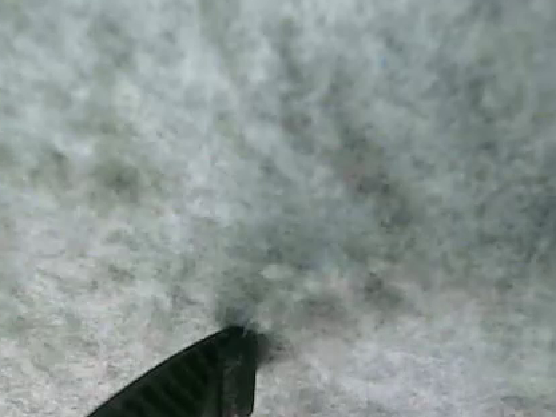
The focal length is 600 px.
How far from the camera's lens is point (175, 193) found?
0.084 m

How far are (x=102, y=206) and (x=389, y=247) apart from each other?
4.2 cm

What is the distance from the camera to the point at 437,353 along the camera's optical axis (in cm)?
10.2

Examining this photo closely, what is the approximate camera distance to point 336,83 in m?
0.070

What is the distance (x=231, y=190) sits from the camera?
8.3cm

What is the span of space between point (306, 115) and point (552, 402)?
7.4 centimetres

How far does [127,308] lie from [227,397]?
2.3cm

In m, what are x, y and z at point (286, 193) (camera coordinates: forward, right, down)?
(0.082, 0.001, -0.002)

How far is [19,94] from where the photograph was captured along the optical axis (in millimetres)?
77

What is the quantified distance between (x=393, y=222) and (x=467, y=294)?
0.062ft

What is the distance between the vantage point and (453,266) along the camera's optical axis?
87 mm

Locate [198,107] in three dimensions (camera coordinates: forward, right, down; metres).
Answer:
(0.074, -0.010, -0.012)

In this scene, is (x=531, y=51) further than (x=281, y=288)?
No

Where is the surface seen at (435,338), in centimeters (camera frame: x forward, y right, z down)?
(9.9, 2.6, 2.2)

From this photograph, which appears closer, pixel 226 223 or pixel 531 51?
pixel 531 51

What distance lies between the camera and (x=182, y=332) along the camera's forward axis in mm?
107

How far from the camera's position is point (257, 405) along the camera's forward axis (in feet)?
0.399

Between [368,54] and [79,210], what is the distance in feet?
0.158

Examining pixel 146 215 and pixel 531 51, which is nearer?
pixel 531 51

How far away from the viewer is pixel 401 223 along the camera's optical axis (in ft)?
0.272

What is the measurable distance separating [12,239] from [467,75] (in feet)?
0.234
